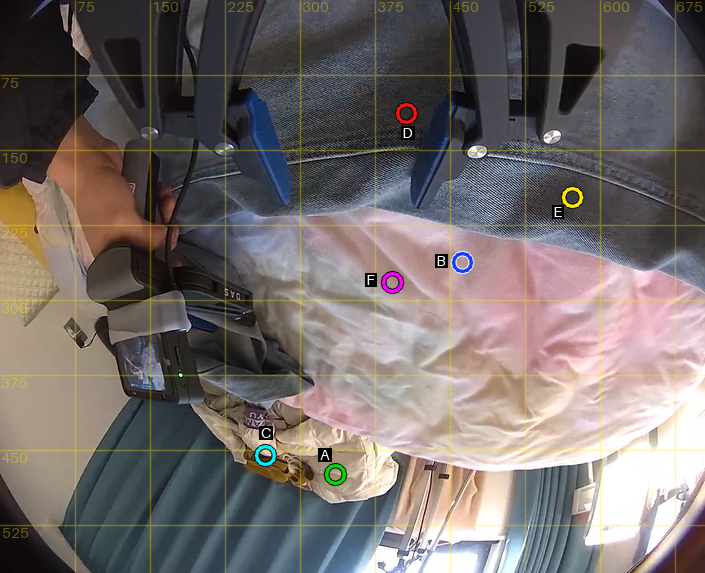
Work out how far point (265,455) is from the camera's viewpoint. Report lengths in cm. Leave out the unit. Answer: 78.4
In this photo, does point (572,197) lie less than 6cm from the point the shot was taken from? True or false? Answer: false
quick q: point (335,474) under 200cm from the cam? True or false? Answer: true
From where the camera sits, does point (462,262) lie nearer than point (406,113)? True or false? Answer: false
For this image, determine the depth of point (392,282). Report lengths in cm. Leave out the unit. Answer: 19.8
